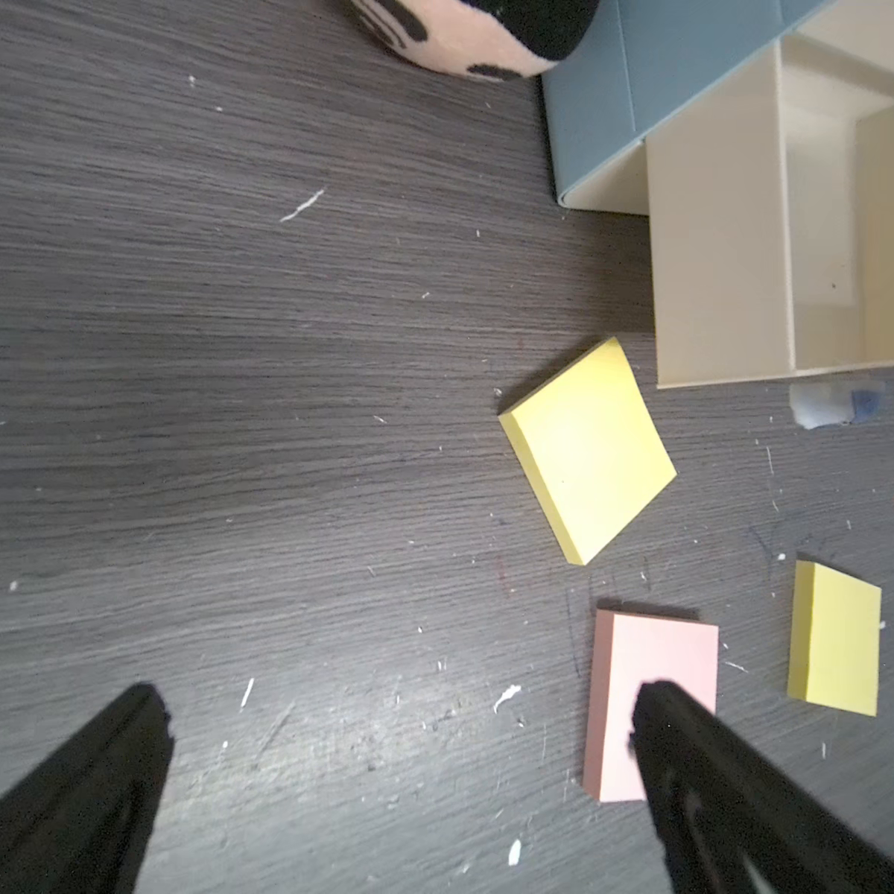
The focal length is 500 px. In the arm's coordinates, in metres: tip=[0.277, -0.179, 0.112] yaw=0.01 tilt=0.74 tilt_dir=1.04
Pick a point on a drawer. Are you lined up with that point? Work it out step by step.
Drawer: pixel (819, 172)
Where the gripper would land if it went straight down: (278, 617)
Offset right in the picture ≈ 0.258 m
Offset up in the picture ≈ 0.194 m
Picture right, in the arm's axes = (cos(yaw), sin(yaw)) = (cos(0.01), sin(0.01)) = (1.000, 0.010)
Picture up, in the arm's axes = (-sin(yaw), cos(yaw)) = (-0.010, 1.000)
Move = offset right * picture right + offset up * picture up = 0.258 * (1.000, 0.010) + 0.194 * (-0.010, 1.000) = (0.256, 0.197) m
Goal = tip + move = (0.277, -0.179) + (0.256, 0.197) = (0.533, 0.018) m
Length of the move = sqrt(0.256^2 + 0.197^2) = 0.323 m
Lined up (within 0.02 m)? 0.323 >= 0.02, so no
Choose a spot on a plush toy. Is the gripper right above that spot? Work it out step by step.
Plush toy: pixel (476, 39)
Where the gripper would land if it went straight down: (278, 617)
Offset right in the picture ≈ 0.055 m
Offset up in the picture ≈ 0.195 m
Picture right, in the arm's axes = (cos(yaw), sin(yaw)) = (cos(0.01), sin(0.01)) = (1.000, 0.010)
Picture up, in the arm's axes = (-sin(yaw), cos(yaw)) = (-0.010, 1.000)
Move = offset right * picture right + offset up * picture up = 0.055 * (1.000, 0.010) + 0.195 * (-0.010, 1.000) = (0.053, 0.196) m
Goal = tip + move = (0.277, -0.179) + (0.053, 0.196) = (0.330, 0.017) m
Length of the move = sqrt(0.053^2 + 0.196^2) = 0.203 m
Lined up (within 0.02 m)? 0.203 >= 0.02, so no
